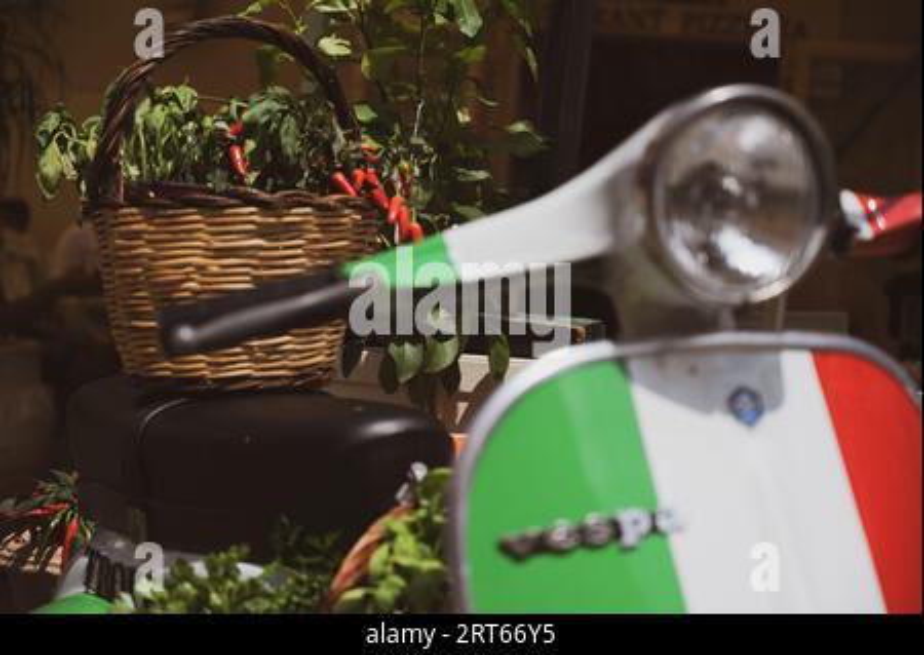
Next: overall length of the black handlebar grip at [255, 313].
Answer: Approx. 0.14 meters
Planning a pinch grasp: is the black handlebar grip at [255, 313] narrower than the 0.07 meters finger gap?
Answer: Yes
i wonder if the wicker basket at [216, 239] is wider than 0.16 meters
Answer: Yes
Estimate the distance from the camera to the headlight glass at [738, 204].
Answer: Approx. 1.26 meters
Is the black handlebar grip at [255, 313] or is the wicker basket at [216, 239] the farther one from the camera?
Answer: The wicker basket
